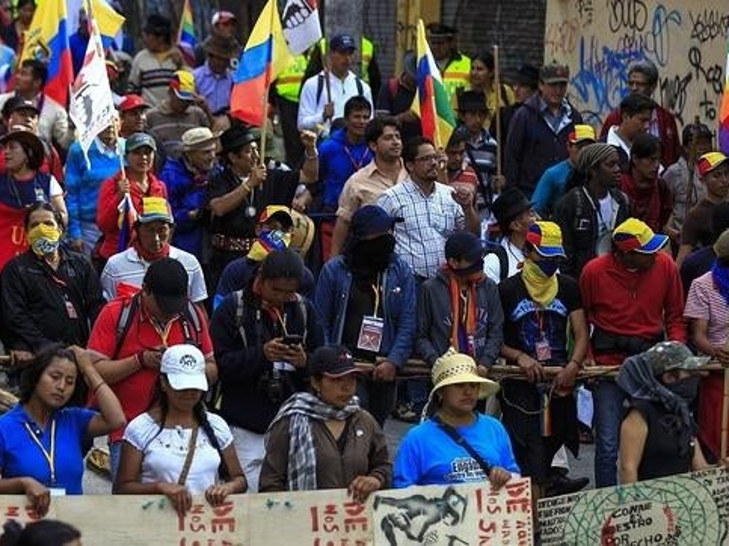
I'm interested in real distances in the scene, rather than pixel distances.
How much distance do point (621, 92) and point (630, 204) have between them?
16.0ft

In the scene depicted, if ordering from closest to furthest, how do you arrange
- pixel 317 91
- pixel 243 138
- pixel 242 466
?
pixel 242 466
pixel 243 138
pixel 317 91

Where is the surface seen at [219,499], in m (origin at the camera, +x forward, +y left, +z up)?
(10.06, 0.59, -0.93)

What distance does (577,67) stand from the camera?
68.4 feet

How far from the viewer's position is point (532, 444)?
41.0 ft

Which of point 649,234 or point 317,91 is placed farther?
point 317,91

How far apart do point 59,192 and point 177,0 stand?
14311mm

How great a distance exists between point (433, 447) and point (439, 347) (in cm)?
208

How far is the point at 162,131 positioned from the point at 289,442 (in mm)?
7657

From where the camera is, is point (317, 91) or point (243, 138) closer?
point (243, 138)

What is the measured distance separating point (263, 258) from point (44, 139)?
4.59 meters

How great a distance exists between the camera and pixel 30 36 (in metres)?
17.0

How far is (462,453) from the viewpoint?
10417 mm

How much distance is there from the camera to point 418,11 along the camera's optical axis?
23097 mm

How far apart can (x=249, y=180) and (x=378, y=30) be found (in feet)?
31.4

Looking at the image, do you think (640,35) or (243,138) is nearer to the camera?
(243,138)

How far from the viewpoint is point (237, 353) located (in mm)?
11380

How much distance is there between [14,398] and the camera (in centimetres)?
1436

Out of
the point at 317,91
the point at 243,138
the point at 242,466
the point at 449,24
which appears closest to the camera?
the point at 242,466

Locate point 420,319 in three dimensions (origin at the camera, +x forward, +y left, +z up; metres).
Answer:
(12.46, -0.28, -0.23)

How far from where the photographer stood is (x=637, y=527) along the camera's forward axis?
1062 cm

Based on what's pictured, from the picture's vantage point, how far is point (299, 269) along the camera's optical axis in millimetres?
11475

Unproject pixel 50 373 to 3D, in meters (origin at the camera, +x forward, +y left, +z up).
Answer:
(10.13, 1.29, -0.41)
